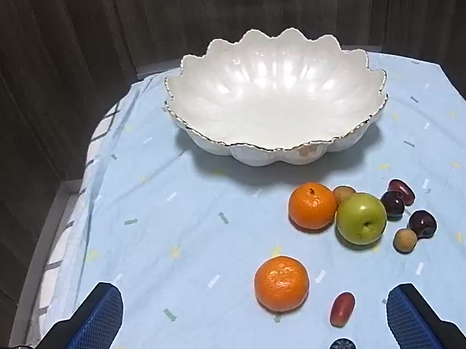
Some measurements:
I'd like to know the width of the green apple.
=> Approximately 4.8 cm.
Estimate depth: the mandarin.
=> Approximately 25.4 cm.
